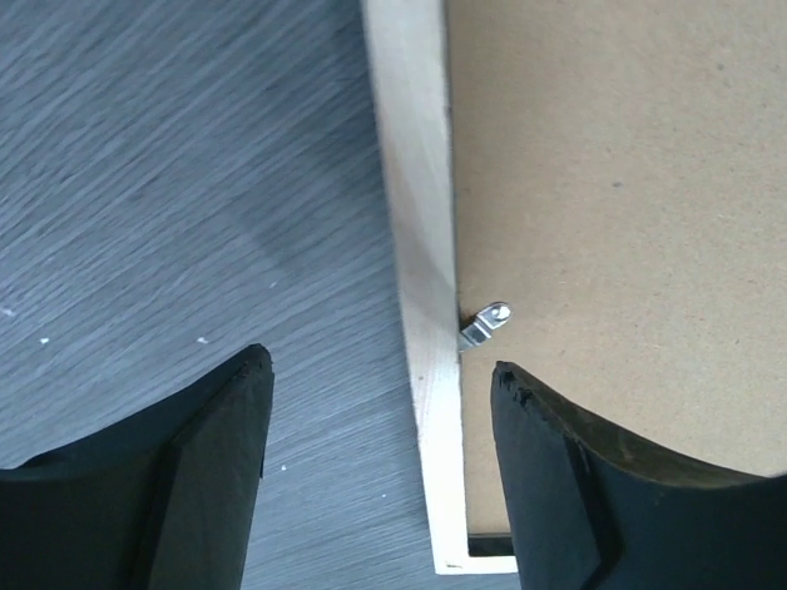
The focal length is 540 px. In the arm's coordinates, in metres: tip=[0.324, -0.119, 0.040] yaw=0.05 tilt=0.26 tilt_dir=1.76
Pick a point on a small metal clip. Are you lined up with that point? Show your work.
Small metal clip: at (491, 318)
Going straight down, the gripper lands at: (386, 305)
Error right in the picture ≈ 0.033 m
Error up in the picture ≈ -0.002 m
Picture right, in the arm's axes = (cos(yaw), sin(yaw)) = (cos(0.05), sin(0.05)) = (0.999, 0.050)
Picture up, in the arm's axes = (-sin(yaw), cos(yaw)) = (-0.050, 0.999)
Move = error right × picture right + error up × picture up = 0.033 × (0.999, 0.050) + (-0.002) × (-0.050, 0.999) = (0.033, 0.000) m
Target = tip + move = (0.324, -0.119) + (0.033, 0.000) = (0.357, -0.119) m
Length of the move = √(0.033² + 0.000²) = 0.033 m
Lined up (within 0.02 m)? 0.033 ≥ 0.02, so no
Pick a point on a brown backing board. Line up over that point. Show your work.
Brown backing board: at (691, 132)
Going straight down, the gripper lands at: (386, 305)
Error right in the picture ≈ 0.076 m
Error up in the picture ≈ 0.059 m
Picture right, in the arm's axes = (cos(yaw), sin(yaw)) = (cos(0.05), sin(0.05)) = (0.999, 0.050)
Picture up, in the arm's axes = (-sin(yaw), cos(yaw)) = (-0.050, 0.999)
Move = error right × picture right + error up × picture up = 0.076 × (0.999, 0.050) + 0.059 × (-0.050, 0.999) = (0.073, 0.063) m
Target = tip + move = (0.324, -0.119) + (0.073, 0.063) = (0.397, -0.056) m
Length of the move = √(0.073² + 0.063²) = 0.096 m
Lined up to begin with (within 0.02 m)? 0.096 ≥ 0.02, so no
